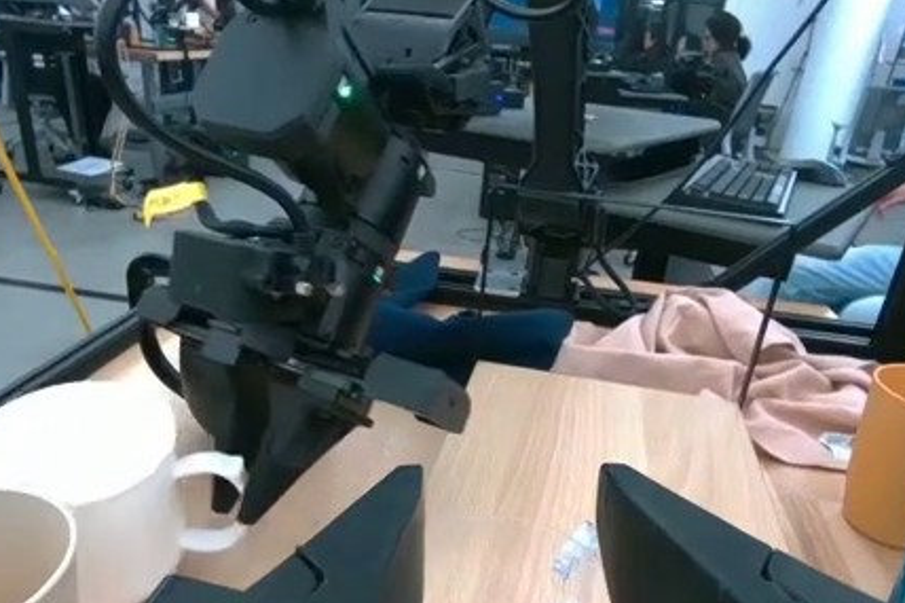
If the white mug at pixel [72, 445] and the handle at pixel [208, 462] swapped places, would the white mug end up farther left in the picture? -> No.
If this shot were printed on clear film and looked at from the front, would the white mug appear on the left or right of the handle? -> Left.
